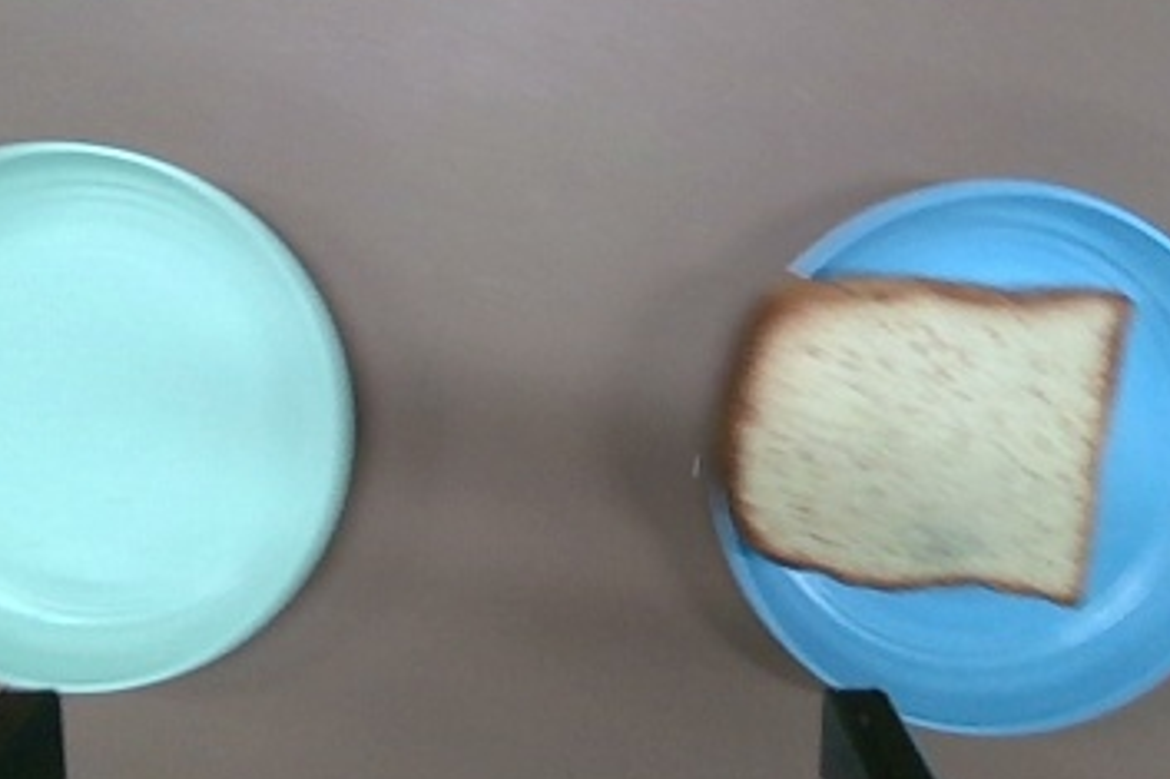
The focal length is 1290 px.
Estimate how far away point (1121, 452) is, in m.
0.471
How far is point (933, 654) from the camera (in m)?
0.470
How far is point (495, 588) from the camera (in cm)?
48.5
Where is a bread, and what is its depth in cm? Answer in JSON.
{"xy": [933, 432], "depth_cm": 44.7}
